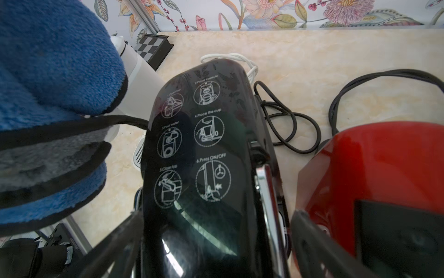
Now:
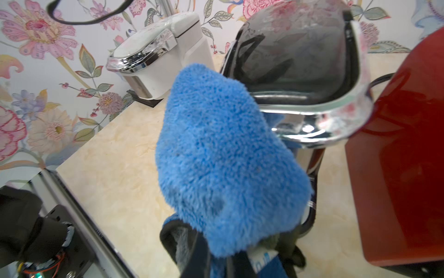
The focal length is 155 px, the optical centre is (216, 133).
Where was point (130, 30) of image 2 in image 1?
hidden
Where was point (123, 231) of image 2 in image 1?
hidden
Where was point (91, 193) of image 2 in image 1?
[79, 214]
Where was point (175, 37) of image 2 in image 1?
hidden
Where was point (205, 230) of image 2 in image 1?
moved
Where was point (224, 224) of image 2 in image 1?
moved
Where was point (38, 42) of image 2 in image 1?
out of view
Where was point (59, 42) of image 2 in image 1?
out of view
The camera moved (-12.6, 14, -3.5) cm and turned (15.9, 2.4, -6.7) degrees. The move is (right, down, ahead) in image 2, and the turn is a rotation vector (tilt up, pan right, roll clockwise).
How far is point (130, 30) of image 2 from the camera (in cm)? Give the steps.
Same point in image 1: hidden, so can't triangulate
Depth ≈ 62.3 cm
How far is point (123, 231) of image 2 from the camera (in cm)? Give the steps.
Same point in image 1: hidden, so can't triangulate
Depth ≈ 31.2 cm
